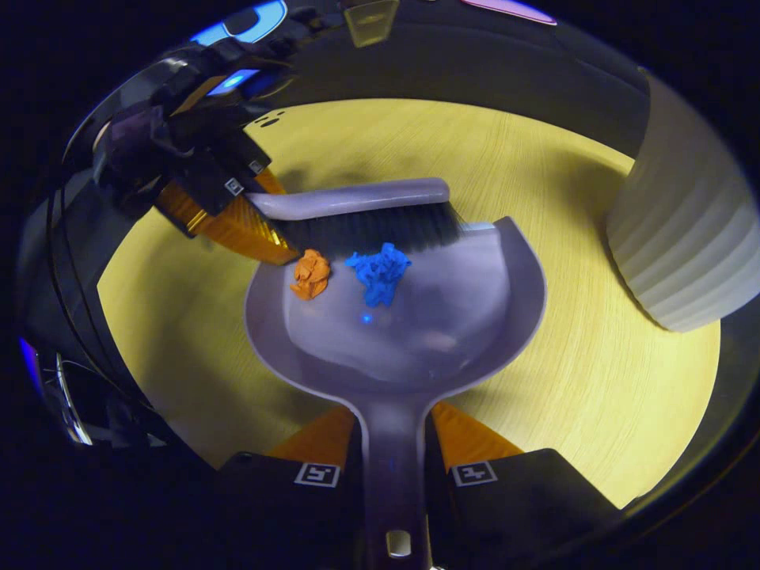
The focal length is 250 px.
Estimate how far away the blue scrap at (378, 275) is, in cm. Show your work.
Physical size ≈ 4.0 cm
Edges: (362, 284), (409, 260)
Apparent size = sqrt((409 - 362)^2 + (284 - 260)^2) = 53 px
Depth = focal length * physical size / apparent size = 250 * 4.0 / 53 = 18.9 cm
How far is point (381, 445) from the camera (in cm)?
9.6
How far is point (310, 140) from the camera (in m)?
0.340
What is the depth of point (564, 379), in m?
0.145
